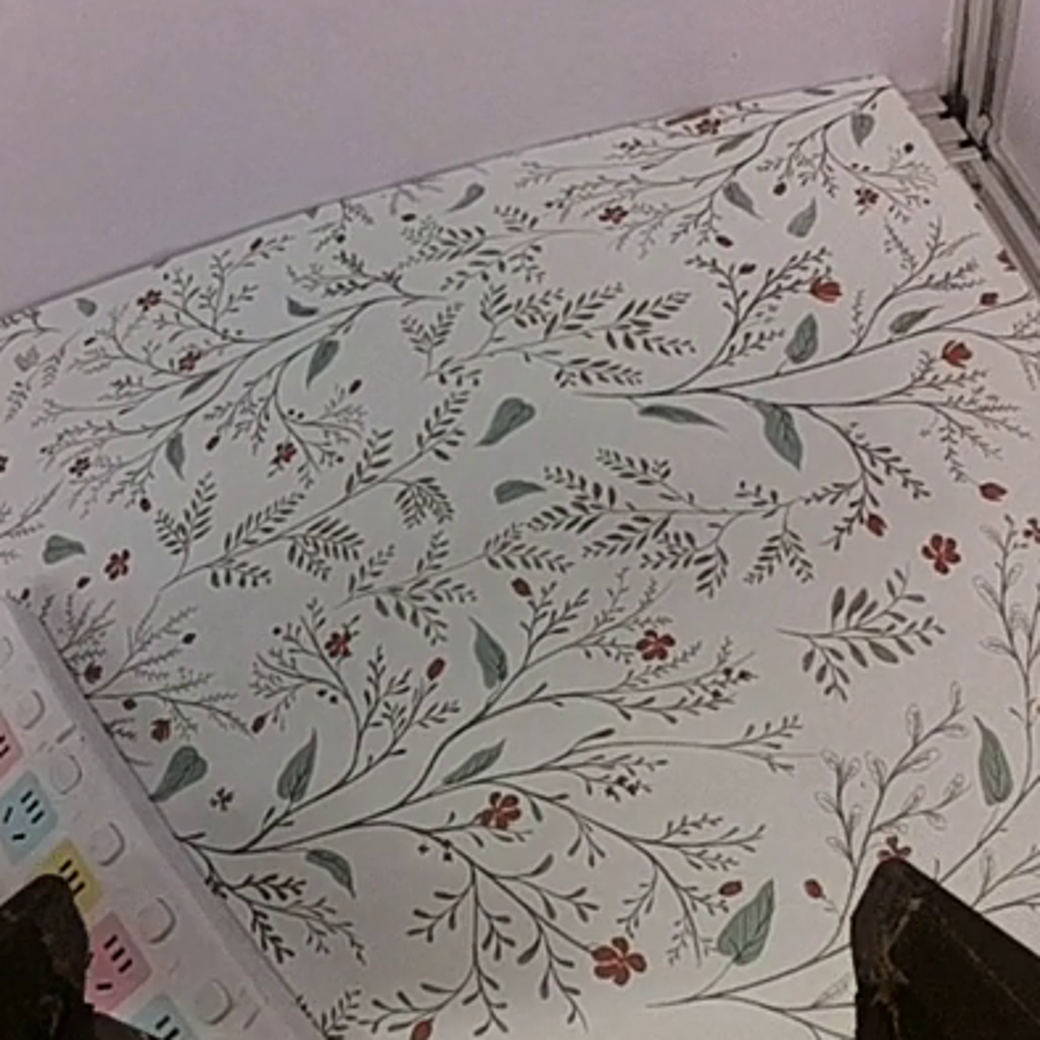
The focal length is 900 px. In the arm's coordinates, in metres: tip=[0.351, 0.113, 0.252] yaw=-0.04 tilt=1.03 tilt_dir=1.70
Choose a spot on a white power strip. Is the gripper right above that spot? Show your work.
White power strip: at (51, 795)
Going straight down, the gripper lands at: (652, 957)
Offset right in the picture ≈ -0.266 m
Offset up in the picture ≈ 0.070 m
Picture right, in the arm's axes = (cos(yaw), sin(yaw)) = (cos(-0.04), sin(-0.04)) = (0.999, -0.040)
Picture up, in the arm's axes = (-sin(yaw), cos(yaw)) = (0.040, 0.999)
Move = offset right * picture right + offset up * picture up = -0.266 * (0.999, -0.040) + 0.070 * (0.040, 0.999) = (-0.263, 0.081) m
Goal = tip + move = (0.351, 0.113) + (-0.263, 0.081) = (0.088, 0.194) m
Distance to move = sqrt((-0.263)^2 + 0.081^2) = 0.275 m
Lined up (within 0.02 m)? 0.275 >= 0.02, so no
